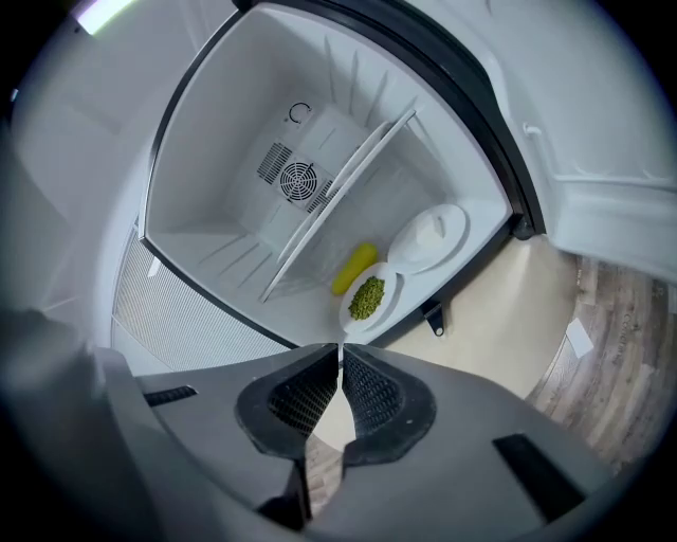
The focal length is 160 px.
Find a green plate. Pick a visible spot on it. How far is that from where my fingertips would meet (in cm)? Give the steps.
Where the fingertips would meet: pixel (330, 342), depth ≈ 10.7 cm
Green plate: pixel (366, 299), depth ≈ 29.0 cm
Forward = object depth − fingertip depth = 29.0 − 10.7 = 18.3 cm
Right of the fingertips ≈ 5.5 cm
Down from the fingertips ≈ 0.5 cm
Straight-line distance = √(forward² + right² + down²) = √(18.3² + 5.5² + 0.5²) = 19.1 cm
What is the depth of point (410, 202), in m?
0.33
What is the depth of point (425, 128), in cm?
14.6
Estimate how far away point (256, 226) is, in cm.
36.7
